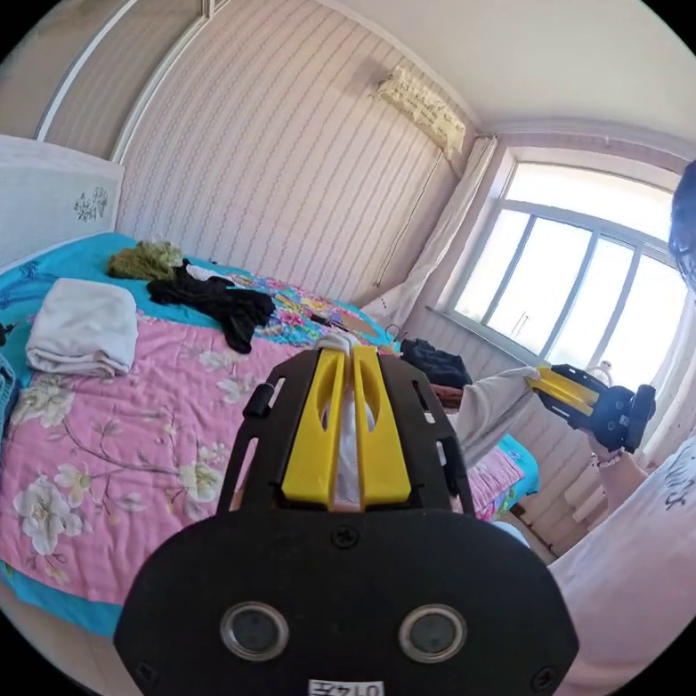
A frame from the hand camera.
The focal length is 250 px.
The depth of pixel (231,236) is 1.64 metres.
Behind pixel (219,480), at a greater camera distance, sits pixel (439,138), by 1.30 metres.
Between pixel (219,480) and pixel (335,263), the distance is 1.98 metres.
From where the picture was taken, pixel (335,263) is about 2.11 metres away.
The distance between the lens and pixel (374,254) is 2.21 metres.
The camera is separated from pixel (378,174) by 1.82 metres.
